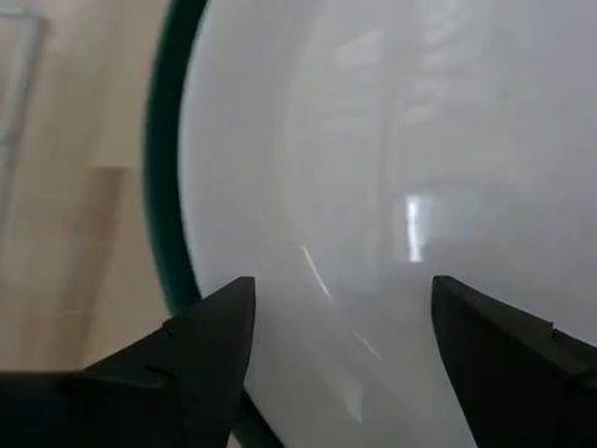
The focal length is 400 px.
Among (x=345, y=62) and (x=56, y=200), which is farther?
(x=56, y=200)

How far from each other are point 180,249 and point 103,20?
0.409ft

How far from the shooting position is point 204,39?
125 mm

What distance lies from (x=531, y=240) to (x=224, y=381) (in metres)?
0.08

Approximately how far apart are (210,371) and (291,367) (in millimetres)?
41

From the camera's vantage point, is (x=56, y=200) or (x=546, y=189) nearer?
(x=546, y=189)

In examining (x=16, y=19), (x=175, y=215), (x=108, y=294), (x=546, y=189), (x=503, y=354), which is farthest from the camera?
(x=16, y=19)

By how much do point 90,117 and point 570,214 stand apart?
180 mm

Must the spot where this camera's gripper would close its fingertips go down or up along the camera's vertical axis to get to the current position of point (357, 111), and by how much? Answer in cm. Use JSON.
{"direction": "up", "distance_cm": 5.4}

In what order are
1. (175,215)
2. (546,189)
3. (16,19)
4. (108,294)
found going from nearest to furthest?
(546,189)
(175,215)
(108,294)
(16,19)

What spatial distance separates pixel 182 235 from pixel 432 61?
9.1 cm

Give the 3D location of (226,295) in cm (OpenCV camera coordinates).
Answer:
(-1.6, 1.6, 9.2)

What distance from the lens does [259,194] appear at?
12.1 centimetres

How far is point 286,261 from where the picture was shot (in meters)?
0.12

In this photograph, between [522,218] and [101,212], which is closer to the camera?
[522,218]

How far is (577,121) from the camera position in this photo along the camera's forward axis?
102 millimetres

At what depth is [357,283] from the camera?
113 mm

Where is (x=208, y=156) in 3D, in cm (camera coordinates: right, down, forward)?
(-2.7, -2.0, 12.2)

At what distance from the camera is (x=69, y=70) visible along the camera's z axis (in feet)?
0.60

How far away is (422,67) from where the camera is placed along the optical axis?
0.12 meters

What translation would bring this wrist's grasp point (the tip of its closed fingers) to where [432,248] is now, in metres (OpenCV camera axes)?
(0.024, -0.013, 0.000)

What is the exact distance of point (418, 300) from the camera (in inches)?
4.27

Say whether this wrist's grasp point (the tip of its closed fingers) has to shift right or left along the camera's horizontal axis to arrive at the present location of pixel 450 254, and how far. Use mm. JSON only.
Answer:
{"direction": "right", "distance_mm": 29}

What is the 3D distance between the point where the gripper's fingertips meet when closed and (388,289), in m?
0.01

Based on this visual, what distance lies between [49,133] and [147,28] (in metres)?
0.06

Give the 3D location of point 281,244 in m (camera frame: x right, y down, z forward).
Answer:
(-0.005, 0.006, 0.118)

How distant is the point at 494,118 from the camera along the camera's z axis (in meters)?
0.11
